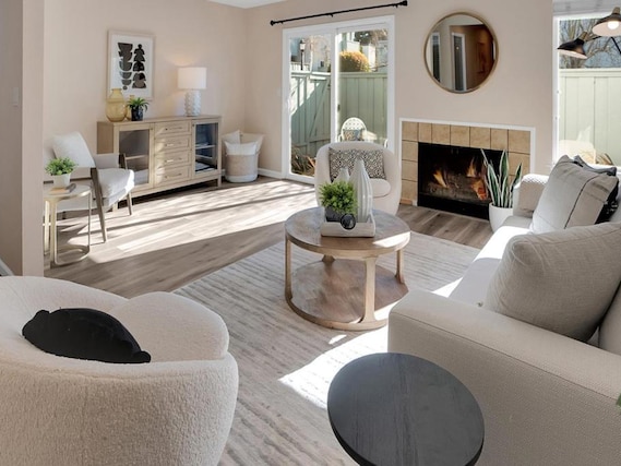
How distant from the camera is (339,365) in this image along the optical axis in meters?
2.19

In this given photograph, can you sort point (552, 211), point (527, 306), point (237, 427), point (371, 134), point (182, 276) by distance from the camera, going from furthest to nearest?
point (371, 134) → point (182, 276) → point (552, 211) → point (237, 427) → point (527, 306)

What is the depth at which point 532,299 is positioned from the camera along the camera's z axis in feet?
3.98

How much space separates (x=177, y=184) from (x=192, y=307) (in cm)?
466

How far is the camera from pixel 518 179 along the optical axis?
440 cm

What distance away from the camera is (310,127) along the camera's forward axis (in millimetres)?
6598

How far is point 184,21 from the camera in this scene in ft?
20.0

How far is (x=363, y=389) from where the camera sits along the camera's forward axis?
1090 millimetres

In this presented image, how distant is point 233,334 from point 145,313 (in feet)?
3.52

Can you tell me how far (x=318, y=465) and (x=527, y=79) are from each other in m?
4.17

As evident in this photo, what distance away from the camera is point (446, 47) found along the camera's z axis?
4.90 m

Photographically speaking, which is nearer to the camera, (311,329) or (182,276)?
(311,329)

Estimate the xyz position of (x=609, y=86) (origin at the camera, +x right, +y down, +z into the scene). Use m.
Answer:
(2.61, -1.28, 4.10)

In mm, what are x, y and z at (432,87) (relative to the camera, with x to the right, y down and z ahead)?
(1333, -1583, 5097)

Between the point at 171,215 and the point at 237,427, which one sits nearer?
the point at 237,427

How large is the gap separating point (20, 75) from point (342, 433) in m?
2.68

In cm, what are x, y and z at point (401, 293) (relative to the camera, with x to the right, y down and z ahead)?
(58, 38, 298)

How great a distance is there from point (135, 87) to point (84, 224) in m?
2.00

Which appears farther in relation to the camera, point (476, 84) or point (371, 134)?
point (371, 134)

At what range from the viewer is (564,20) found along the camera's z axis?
13.9 ft

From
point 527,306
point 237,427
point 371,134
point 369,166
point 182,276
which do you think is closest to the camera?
point 527,306

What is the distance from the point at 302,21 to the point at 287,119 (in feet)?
4.32

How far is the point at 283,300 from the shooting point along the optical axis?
2.89m
